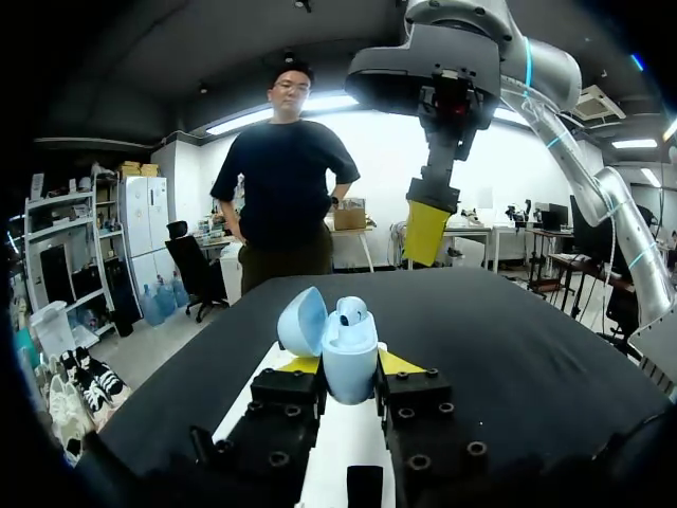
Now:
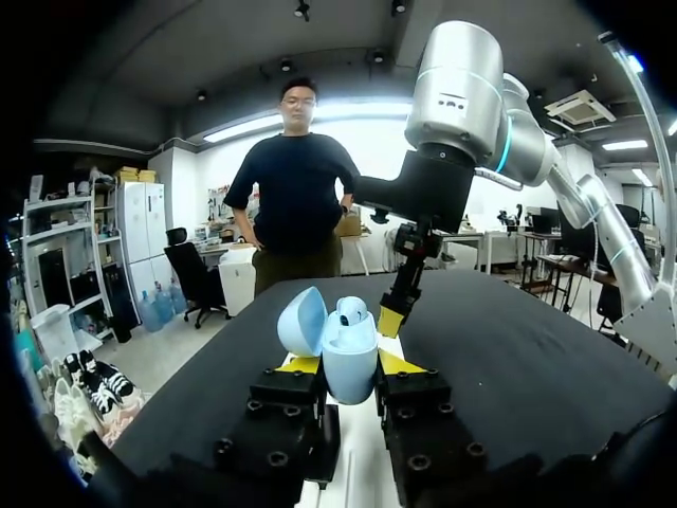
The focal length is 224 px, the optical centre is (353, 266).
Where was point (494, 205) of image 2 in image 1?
[503, 200]
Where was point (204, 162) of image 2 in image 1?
[207, 155]
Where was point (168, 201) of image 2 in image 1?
[171, 194]
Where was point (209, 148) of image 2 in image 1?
[213, 141]
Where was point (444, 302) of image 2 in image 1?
[447, 307]
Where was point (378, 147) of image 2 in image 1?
[384, 139]
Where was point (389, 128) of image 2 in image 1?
[395, 120]
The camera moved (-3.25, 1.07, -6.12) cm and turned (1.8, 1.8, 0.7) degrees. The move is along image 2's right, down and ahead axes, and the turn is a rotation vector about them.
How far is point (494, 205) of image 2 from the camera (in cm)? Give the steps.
Match in image 1: (503, 200)
Lens distortion: too large to triangulate
Depth by eye ≈ 282.6 cm
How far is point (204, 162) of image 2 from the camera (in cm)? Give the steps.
Match in image 1: (207, 155)
Lens distortion: too large to triangulate
Depth by eye ≈ 294.2 cm
